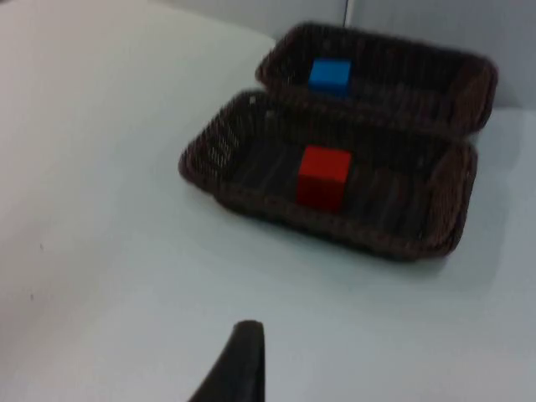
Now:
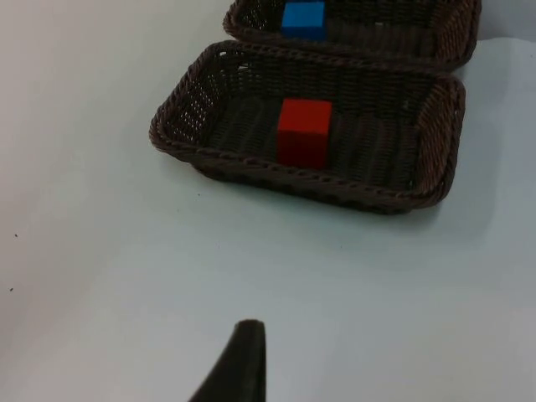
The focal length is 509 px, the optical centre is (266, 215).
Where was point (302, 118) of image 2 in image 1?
[323, 165]
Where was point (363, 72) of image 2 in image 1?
[382, 128]
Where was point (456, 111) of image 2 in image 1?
[467, 173]
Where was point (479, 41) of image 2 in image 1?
[494, 110]
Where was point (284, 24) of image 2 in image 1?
[311, 78]
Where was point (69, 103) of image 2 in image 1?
[105, 131]
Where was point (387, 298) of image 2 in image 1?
[390, 342]
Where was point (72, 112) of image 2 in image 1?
[106, 140]
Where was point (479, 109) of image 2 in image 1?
[489, 173]
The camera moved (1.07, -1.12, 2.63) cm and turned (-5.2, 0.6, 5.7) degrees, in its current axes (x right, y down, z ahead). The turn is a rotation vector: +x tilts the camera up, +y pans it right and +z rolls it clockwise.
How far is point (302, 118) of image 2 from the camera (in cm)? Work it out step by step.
In image 1: (323, 165)
Lens distortion: small
With the camera's turn undone = (323, 165) rotated by (5.2, -0.6, -5.7) degrees = (311, 113)
Parallax in x = 311 − 302 = 9 px, too small to triangulate
Depth ≈ 50.8 cm
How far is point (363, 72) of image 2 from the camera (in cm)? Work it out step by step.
In image 1: (382, 128)
Lens distortion: small
With the camera's turn undone = (382, 128) rotated by (5.2, -0.6, -5.7) degrees = (367, 69)
Parallax in x = 367 − 363 = 4 px, too small to triangulate
Depth ≈ 56.1 cm
